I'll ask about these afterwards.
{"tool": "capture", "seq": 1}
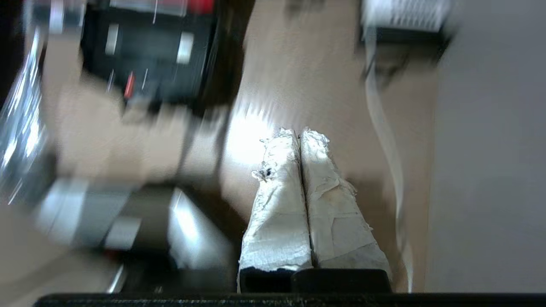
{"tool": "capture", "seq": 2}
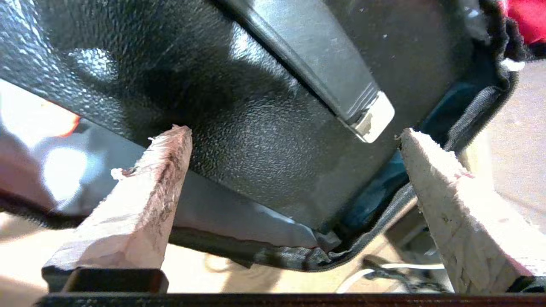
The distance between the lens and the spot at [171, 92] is 13.2 centimetres.
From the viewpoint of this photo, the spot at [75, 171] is 13.6 centimetres away.
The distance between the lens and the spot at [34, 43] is 10.8 centimetres.
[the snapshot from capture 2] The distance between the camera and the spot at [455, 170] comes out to 9.7 centimetres.
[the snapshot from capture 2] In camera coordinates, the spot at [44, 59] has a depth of 11.1 centimetres.
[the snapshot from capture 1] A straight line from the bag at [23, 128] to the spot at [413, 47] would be 107.1 centimetres long.
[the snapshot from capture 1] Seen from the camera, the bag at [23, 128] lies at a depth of 75.0 centimetres.
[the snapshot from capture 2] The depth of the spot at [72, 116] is 12.3 centimetres.
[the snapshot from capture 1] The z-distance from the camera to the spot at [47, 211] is 53.9 centimetres.
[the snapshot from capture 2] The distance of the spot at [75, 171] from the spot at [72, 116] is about 2.9 centimetres.
